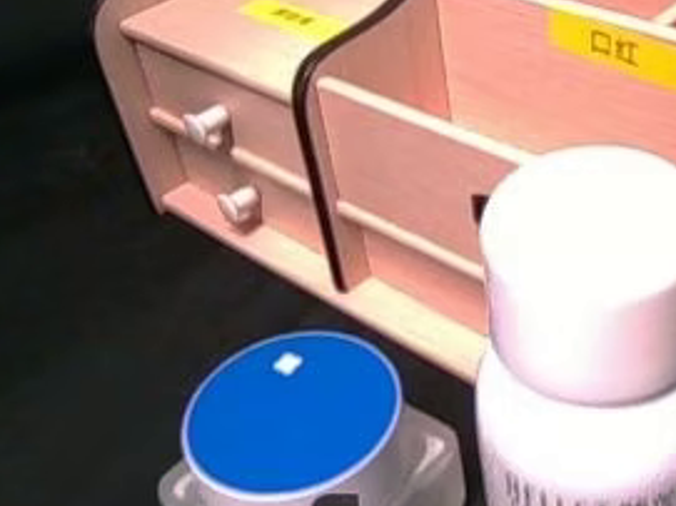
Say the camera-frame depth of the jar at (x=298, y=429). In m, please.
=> About 0.241 m
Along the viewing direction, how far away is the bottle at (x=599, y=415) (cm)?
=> About 14.5 cm
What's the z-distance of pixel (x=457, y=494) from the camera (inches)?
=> About 10.5 in
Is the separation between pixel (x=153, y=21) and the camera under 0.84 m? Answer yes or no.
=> Yes
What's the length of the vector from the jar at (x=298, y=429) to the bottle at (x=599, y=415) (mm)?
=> About 109 mm
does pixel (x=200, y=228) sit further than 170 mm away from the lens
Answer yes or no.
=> Yes
